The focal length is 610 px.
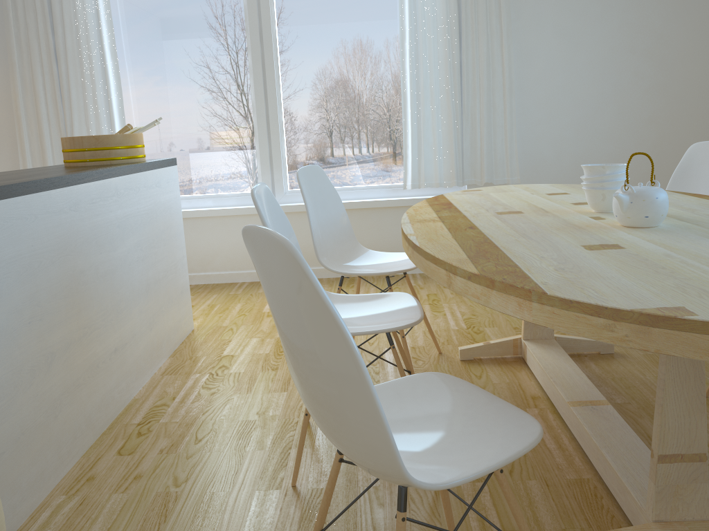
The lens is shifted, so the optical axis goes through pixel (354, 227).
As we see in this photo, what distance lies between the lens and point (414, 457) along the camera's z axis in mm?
1123

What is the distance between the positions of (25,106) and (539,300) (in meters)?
4.11

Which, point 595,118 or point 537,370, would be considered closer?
point 537,370

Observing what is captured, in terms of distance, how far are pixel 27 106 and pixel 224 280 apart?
1796 mm

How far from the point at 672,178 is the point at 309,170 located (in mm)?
1717

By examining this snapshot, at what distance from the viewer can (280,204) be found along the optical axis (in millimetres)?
4357

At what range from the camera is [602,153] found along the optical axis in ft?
13.8

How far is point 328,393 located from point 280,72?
3.56 metres

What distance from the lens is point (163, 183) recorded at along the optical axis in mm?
3036

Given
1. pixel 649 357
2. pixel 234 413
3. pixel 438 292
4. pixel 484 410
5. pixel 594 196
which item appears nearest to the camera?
pixel 484 410

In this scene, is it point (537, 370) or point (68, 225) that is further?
point (537, 370)

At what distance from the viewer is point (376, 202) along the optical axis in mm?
4252

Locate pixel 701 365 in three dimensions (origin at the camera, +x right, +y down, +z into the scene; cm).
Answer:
(78, 31, 138)

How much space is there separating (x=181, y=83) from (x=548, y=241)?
336cm

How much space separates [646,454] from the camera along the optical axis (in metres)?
1.73

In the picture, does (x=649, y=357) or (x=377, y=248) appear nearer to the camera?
(x=649, y=357)

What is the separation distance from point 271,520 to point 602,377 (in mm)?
1468

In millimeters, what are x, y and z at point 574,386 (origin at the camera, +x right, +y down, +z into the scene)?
(785, 570, 2190)

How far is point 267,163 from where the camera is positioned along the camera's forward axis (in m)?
4.34

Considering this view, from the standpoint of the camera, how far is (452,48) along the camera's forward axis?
13.2 feet

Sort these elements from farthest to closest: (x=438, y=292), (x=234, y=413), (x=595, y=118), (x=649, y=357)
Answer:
(x=595, y=118)
(x=438, y=292)
(x=649, y=357)
(x=234, y=413)

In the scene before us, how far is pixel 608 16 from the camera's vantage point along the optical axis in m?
4.06

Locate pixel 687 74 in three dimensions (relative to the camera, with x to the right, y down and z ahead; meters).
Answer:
(2.23, -1.02, 4.10)
